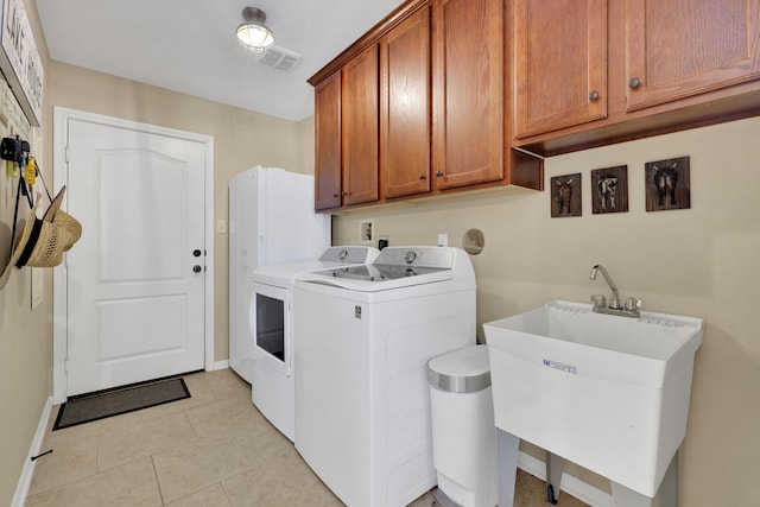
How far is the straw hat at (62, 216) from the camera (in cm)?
167.4
